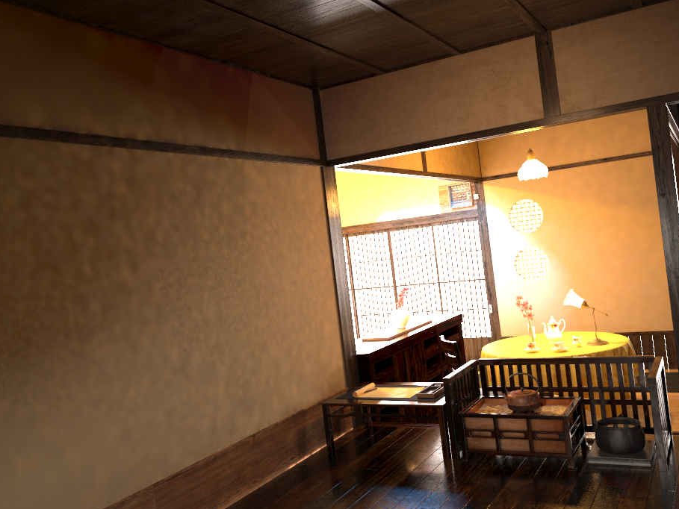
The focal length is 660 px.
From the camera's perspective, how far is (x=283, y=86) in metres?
4.68

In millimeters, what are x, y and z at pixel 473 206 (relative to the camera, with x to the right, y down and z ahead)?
(1727, -623, 8532)

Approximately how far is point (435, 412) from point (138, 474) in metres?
3.53

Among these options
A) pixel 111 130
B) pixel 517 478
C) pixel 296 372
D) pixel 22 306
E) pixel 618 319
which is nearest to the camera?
pixel 22 306

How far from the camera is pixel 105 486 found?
121 inches

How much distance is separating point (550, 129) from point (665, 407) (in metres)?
4.81

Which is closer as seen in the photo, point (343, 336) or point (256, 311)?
point (256, 311)

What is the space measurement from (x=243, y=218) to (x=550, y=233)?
5.06 m

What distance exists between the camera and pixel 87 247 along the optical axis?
3.10 m

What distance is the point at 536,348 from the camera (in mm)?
5906

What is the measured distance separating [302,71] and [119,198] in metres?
1.78

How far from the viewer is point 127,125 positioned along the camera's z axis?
11.1 feet

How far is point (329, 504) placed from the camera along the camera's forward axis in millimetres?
3596

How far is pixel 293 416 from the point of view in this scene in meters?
4.38

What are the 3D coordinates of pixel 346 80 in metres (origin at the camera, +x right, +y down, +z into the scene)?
(0.06, -1.30, 4.93)

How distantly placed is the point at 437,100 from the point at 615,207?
402 centimetres

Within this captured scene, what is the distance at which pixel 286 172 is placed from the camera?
15.1 ft

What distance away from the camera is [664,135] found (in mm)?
3921

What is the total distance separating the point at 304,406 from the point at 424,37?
99.6 inches

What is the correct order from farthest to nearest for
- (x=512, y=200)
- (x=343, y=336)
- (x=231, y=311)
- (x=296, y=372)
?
(x=512, y=200) > (x=343, y=336) > (x=296, y=372) > (x=231, y=311)

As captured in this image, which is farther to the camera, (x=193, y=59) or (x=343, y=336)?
(x=343, y=336)

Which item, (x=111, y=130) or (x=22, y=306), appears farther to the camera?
(x=111, y=130)

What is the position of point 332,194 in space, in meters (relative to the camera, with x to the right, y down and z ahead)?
(-0.05, -0.46, 5.10)
